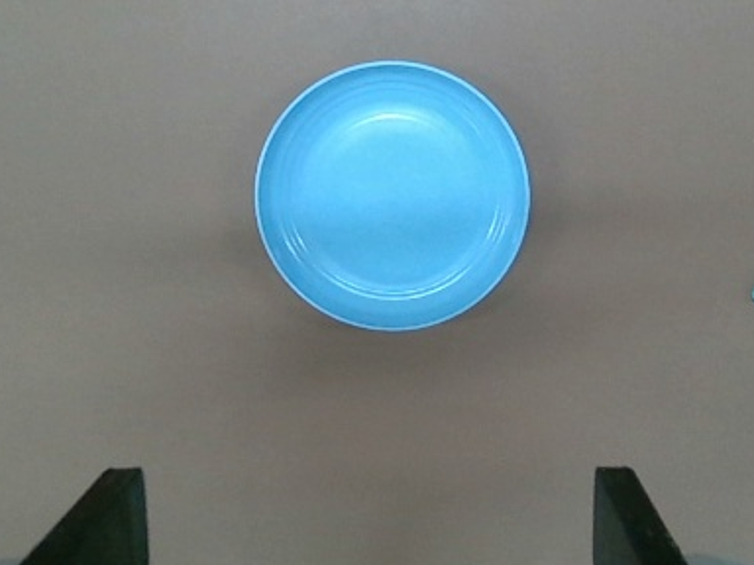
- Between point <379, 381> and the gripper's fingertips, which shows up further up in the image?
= point <379, 381>
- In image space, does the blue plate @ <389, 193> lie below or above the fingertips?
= above
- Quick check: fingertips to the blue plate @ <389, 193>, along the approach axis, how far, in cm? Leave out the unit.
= 40.5
